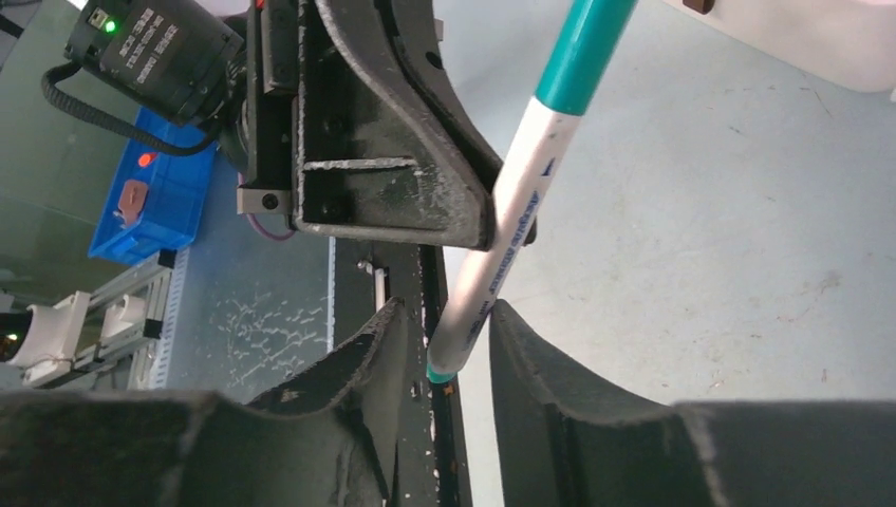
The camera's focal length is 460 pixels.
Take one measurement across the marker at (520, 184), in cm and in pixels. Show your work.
Physical span: about 1.2 cm
Endpoints: (498, 174), (544, 195)
Apparent span = sqrt((544 - 498)^2 + (195 - 174)^2) = 51 px
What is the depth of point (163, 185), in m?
0.711
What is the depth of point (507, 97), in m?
0.465
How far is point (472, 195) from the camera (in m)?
0.116
